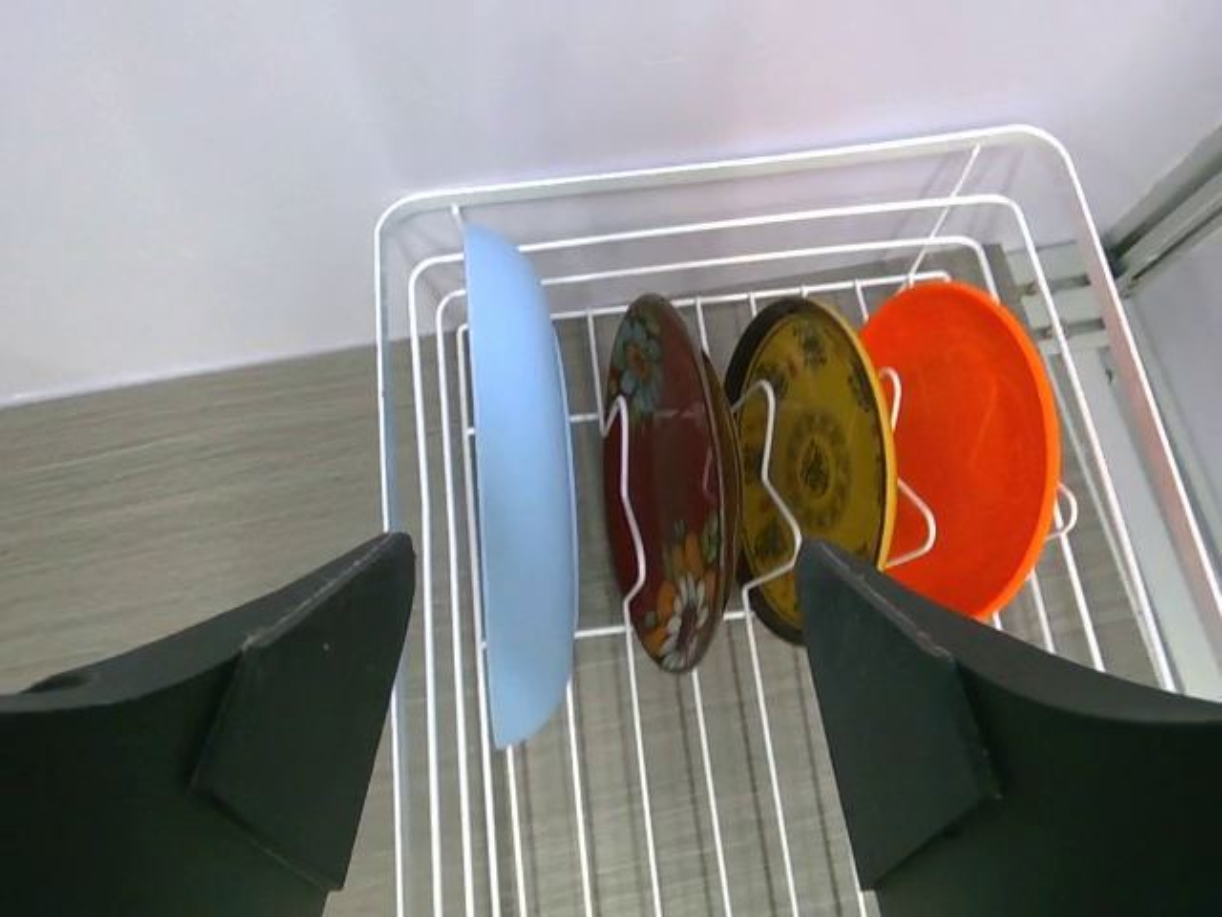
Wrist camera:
Moving the light blue plate at pixel (524,447) over to the yellow patterned plate at pixel (833,449) requires a horizontal shift in the frame to the right.
toward the light blue plate at pixel (524,447), the camera-relative depth direction for the yellow patterned plate at pixel (833,449): closer
